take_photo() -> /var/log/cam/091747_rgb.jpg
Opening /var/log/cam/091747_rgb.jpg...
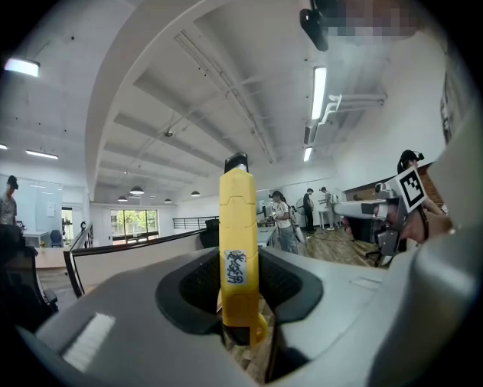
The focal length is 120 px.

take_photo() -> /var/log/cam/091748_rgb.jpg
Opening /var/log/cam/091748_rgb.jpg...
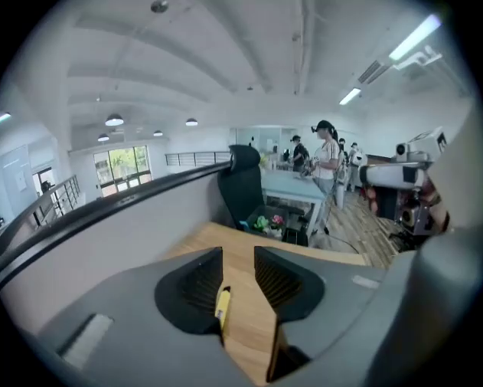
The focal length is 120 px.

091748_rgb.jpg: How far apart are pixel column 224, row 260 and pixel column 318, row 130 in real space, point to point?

about 5.8 feet

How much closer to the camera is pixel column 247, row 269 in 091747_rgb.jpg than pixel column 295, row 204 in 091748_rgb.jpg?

8.0 feet

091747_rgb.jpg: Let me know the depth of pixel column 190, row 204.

about 22.4 feet

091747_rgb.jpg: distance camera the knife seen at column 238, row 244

about 0.3 feet

